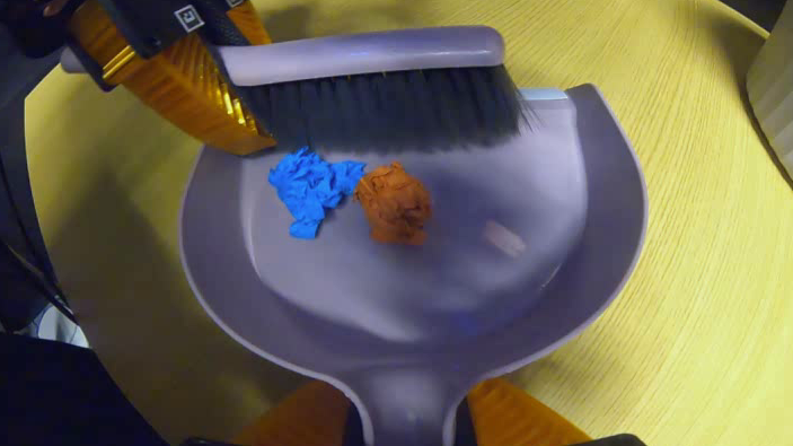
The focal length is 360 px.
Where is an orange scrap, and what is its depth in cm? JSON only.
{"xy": [394, 202], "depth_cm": 16.5}
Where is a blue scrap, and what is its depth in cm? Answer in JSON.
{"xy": [309, 189], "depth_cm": 17.1}
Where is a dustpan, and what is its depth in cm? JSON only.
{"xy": [473, 268], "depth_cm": 15.7}
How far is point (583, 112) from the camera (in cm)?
15.9
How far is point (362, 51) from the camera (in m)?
0.138
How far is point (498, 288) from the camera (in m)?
0.152
